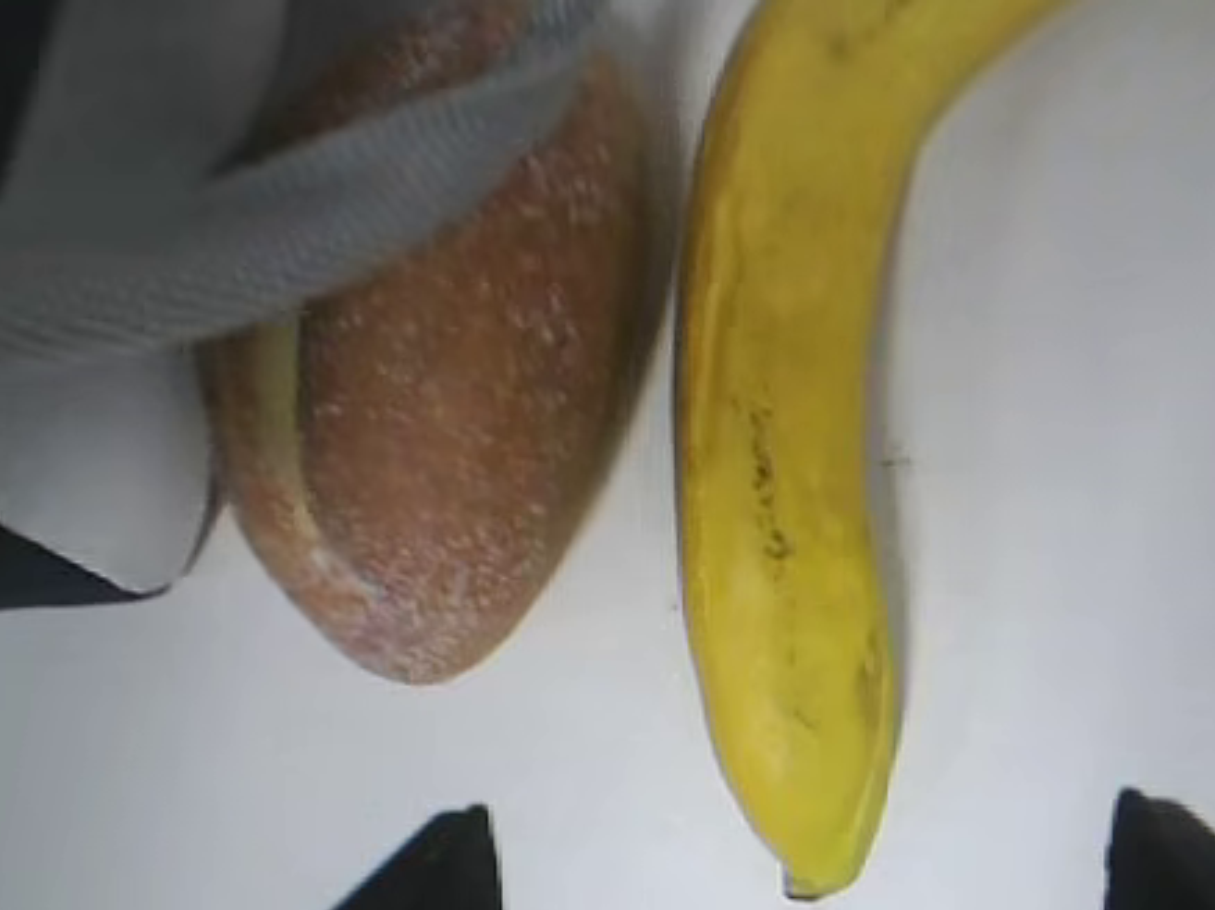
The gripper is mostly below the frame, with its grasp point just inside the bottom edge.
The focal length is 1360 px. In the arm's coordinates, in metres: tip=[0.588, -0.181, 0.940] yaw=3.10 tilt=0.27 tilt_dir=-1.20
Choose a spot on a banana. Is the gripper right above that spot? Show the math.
Banana: at (833, 98)
Spot straight below the gripper: (858, 650)
Offset right in the picture ≈ -0.005 m
Offset up in the picture ≈ 0.089 m
Picture right, in the arm's axes = (cos(yaw), sin(yaw)) = (cos(3.10), sin(3.10)) = (-0.999, 0.042)
Picture up, in the arm's axes = (-sin(yaw), cos(yaw)) = (-0.042, -0.999)
Move = offset right × picture right + offset up × picture up = -0.005 × (-0.999, 0.042) + 0.089 × (-0.042, -0.999) = (0.001, -0.089) m
Goal = tip + move = (0.588, -0.181) + (0.001, -0.089) = (0.589, -0.270) m
Length of the move = √(0.001² + (-0.089)²) = 0.089 m
Lined up (within 0.02 m)? 0.089 ≥ 0.02, so no
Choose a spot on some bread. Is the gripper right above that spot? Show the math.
Bread: at (411, 431)
Spot straight below the gripper: (858, 650)
Offset right in the picture ≈ -0.068 m
Offset up in the picture ≈ 0.037 m
Picture right, in the arm's axes = (cos(yaw), sin(yaw)) = (cos(3.10), sin(3.10)) = (-0.999, 0.042)
Picture up, in the arm's axes = (-sin(yaw), cos(yaw)) = (-0.042, -0.999)
Move = offset right × picture right + offset up × picture up = -0.068 × (-0.999, 0.042) + 0.037 × (-0.042, -0.999) = (0.066, -0.040) m
Goal = tip + move = (0.588, -0.181) + (0.066, -0.040) = (0.654, -0.221) m
Length of the move = √(0.066² + (-0.040)²) = 0.077 m
Lined up (within 0.02 m)? 0.077 ≥ 0.02, so no
